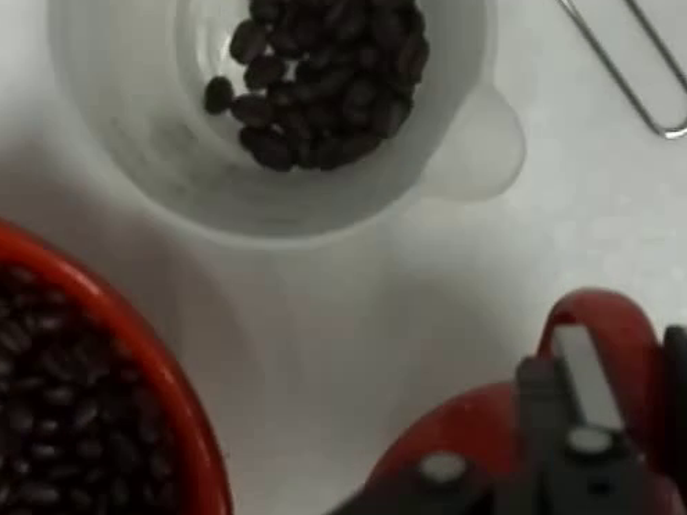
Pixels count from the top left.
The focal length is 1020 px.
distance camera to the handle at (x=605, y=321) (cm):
17.1
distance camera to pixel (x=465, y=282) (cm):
28.6
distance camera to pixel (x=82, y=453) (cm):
26.9
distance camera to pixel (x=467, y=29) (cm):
26.7
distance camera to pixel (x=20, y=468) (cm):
26.9
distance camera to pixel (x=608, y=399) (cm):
13.9
